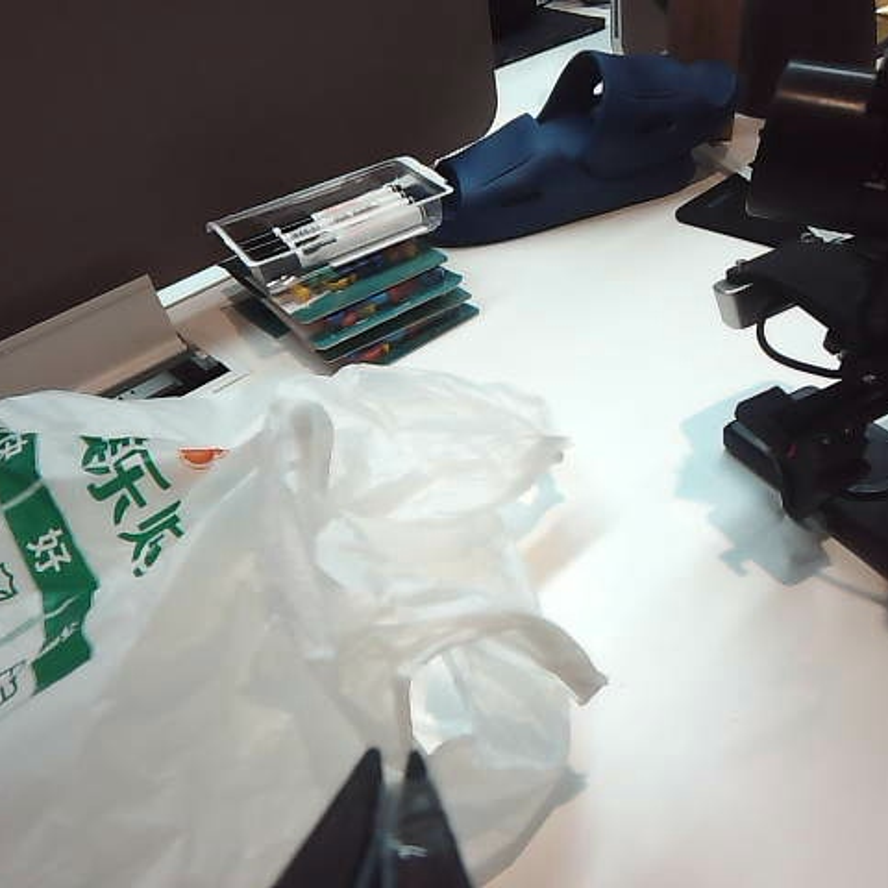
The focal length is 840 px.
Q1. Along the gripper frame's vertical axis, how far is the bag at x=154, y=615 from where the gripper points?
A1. Down 4.0 inches

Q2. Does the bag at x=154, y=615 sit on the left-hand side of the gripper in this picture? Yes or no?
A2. Yes

